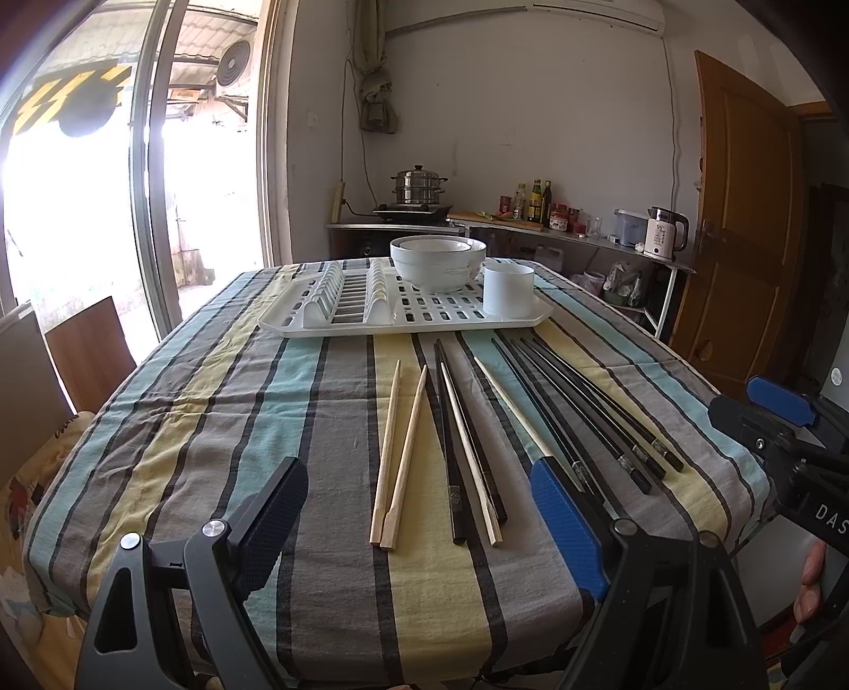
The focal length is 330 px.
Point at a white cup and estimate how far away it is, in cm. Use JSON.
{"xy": [508, 283], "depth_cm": 38.7}
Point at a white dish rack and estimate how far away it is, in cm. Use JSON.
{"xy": [355, 300], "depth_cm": 47.0}
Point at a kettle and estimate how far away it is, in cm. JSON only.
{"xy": [661, 245], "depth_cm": 106.4}
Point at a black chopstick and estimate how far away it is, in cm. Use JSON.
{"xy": [482, 460], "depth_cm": 21.5}
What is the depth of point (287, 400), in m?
0.269
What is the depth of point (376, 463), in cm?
21.6
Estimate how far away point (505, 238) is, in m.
1.632
